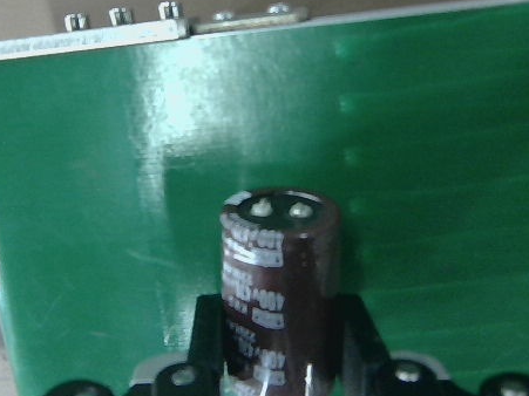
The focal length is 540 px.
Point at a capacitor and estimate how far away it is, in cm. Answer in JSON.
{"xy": [280, 231], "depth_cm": 13.2}
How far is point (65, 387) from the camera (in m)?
0.106
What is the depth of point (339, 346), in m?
0.145
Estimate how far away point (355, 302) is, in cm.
14.9
